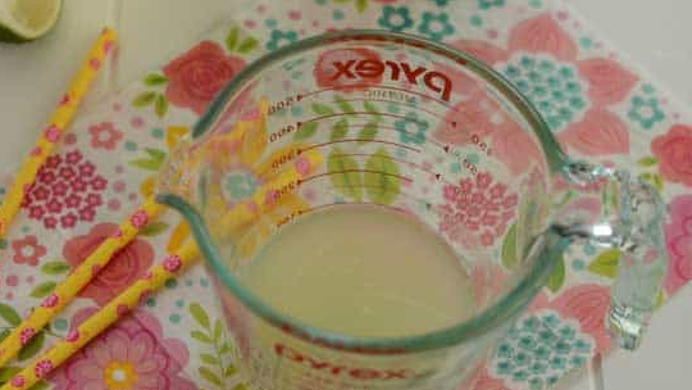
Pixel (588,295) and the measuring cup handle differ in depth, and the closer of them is the measuring cup handle.
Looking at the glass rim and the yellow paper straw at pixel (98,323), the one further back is the yellow paper straw.
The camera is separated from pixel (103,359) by 554 mm.
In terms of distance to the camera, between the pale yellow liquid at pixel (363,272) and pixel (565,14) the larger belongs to pixel (565,14).
